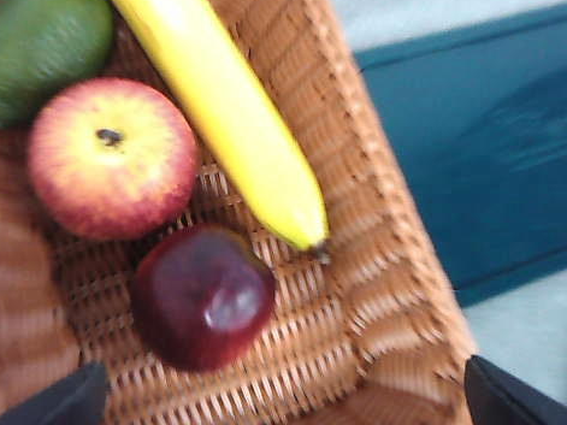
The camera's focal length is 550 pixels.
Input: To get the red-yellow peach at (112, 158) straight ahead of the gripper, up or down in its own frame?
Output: Up.
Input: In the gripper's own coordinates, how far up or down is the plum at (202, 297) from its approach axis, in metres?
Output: 0.028 m down.
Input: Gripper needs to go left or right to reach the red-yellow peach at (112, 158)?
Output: Left.
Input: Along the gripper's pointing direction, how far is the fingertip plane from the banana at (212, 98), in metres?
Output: 0.159 m.
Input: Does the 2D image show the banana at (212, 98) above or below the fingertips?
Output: Above.
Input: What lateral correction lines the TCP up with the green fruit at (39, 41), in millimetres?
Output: 111 mm left.
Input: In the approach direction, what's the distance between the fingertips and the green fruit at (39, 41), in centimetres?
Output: 15.4 cm.
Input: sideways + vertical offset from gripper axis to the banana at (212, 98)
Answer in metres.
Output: 0.036 m left, 0.045 m up.
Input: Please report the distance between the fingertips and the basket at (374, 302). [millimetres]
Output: 148 mm.
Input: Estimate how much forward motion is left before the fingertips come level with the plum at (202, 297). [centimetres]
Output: 9.5 cm.
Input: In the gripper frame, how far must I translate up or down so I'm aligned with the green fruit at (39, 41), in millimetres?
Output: 69 mm up.
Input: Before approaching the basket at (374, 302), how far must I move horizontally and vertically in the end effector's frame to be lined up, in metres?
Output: 0.042 m right, 0.049 m down.
